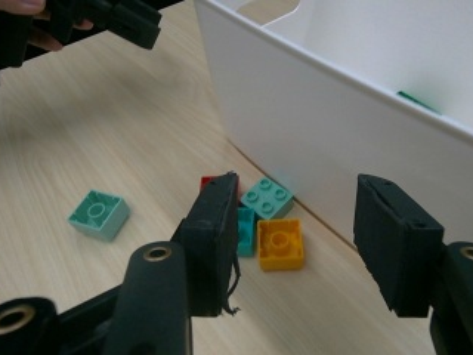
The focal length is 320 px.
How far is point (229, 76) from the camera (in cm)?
22.7
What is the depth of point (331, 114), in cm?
16.4
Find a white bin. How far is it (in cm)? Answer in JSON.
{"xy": [312, 70], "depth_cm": 15.4}
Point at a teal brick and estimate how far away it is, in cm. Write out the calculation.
Location: (96, 218)
Opposite edges: (81, 201), (120, 228)
Apparent size = √((120 - 81)² + (228 - 201)²) = 47 px
Physical size ≈ 3.9 cm
Depth = focal length · physical size / apparent size = 320 · 3.9 / 47 = 26.6 cm
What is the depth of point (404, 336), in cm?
20.9
